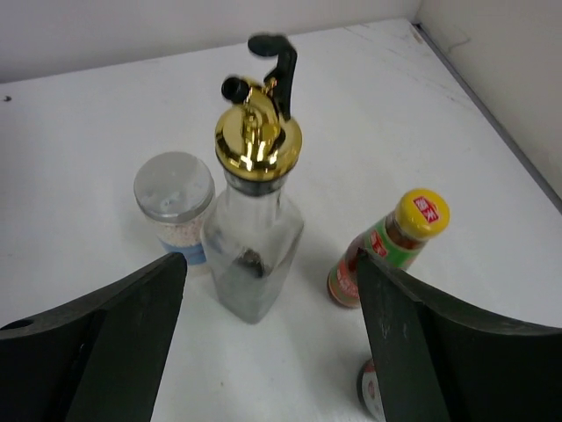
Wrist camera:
(1) After going 30 mm forward, am I still short of the yellow-capped bottle seen at (399, 236)? Reply YES or NO.
Solution: YES.
(2) What advance is still needed to bring the fingertips level with the gold-capped bottle seen at (252, 228)? I need it in mm.
Solution: 33 mm.
(3) Test item: indicate whether the yellow-capped bottle seen at (399, 236) is located left or right of the gripper.
Solution: Right.
(4) Which way should the end effector shift to line up with the gold-capped bottle seen at (252, 228), left or right?
Solution: Left.
